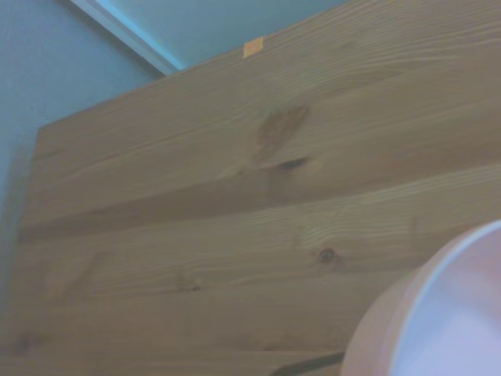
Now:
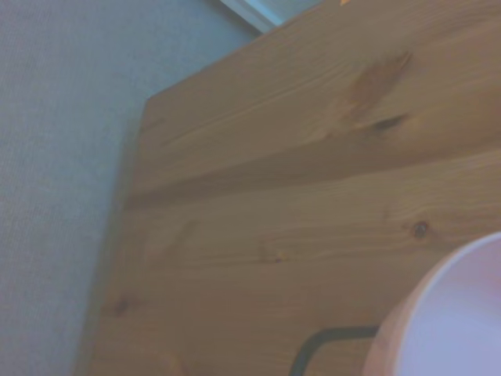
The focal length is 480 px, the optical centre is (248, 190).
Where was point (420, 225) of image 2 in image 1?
[327, 252]
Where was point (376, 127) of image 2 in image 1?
[283, 166]
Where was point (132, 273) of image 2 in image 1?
[31, 311]
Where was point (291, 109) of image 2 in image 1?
[202, 146]
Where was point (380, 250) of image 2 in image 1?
[291, 275]
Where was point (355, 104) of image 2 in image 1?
[262, 145]
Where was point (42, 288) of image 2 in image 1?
out of view
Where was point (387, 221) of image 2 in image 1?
[297, 249]
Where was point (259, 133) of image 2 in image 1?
[171, 168]
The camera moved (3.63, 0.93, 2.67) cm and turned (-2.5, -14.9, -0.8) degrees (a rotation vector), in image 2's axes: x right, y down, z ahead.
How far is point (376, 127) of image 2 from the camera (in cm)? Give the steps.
Match in image 1: (283, 166)
Lens distortion: small
With the camera's turn undone = (283, 166) rotated by (2.5, 14.9, 0.8) degrees = (415, 144)
Parallax in x = 415 - 376 = 39 px
Pixels from centre = 415 - 248 = 167 px
Depth = (focal length * move right - pixels from centre * move ahead) / parallax = (480 * 3.63 - 167 * 2.67) / 39 = (1742.4 - 445.89) / 39 = 1296.51 / 39 = 33.2 cm
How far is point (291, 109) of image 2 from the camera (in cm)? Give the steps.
Match in image 1: (202, 146)
Lens distortion: small
With the camera's turn undone = (202, 146) rotated by (2.5, 14.9, 0.8) degrees = (329, 124)
Parallax in x = 329 - 291 = 38 px
Pixels from centre = 329 - 248 = 81 px
Depth = (focal length * move right - pixels from centre * move ahead) / parallax = (480 * 3.63 - 81 * 2.67) / 38 = (1742.4 - 216.27) / 38 = 1526.13 / 38 = 40.2 cm
